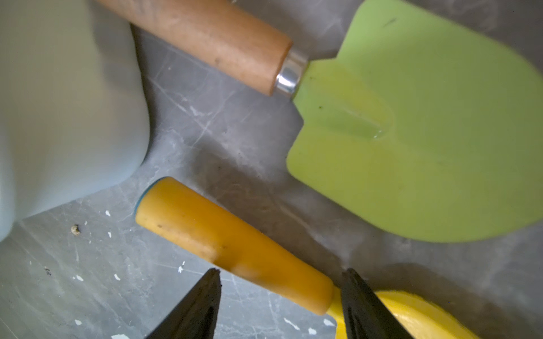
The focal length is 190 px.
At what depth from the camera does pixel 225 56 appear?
0.074m

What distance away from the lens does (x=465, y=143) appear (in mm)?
76

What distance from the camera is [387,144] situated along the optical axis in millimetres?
84

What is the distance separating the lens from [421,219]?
84 mm

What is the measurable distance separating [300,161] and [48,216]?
0.247 meters

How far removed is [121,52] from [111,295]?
0.197 m

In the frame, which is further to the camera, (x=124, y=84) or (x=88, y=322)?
(x=88, y=322)

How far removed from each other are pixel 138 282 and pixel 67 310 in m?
0.130

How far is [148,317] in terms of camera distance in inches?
6.50

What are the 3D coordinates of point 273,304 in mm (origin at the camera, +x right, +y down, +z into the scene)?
(-1, 81, 123)

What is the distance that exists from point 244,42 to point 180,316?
3.67 inches

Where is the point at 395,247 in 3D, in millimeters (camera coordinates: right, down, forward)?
(60, 36, 95)

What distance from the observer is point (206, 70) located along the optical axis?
102 mm

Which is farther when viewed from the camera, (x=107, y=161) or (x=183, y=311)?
(x=107, y=161)

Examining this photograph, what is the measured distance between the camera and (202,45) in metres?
0.074

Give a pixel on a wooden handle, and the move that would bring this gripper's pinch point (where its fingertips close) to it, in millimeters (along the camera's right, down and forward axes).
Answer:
(226, 46), offset (-19, -94, -23)

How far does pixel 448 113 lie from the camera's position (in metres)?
0.075

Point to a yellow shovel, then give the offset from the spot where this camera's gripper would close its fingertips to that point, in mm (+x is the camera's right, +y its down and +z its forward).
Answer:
(229,243), offset (-21, -19, -7)
